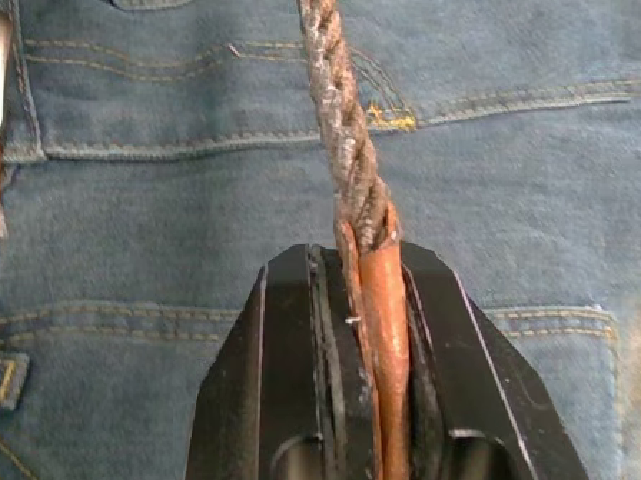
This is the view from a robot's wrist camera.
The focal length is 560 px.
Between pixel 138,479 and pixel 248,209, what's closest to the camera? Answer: pixel 138,479
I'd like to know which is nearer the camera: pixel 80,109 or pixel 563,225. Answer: pixel 80,109
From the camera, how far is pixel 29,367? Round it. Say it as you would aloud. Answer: fourteen centimetres
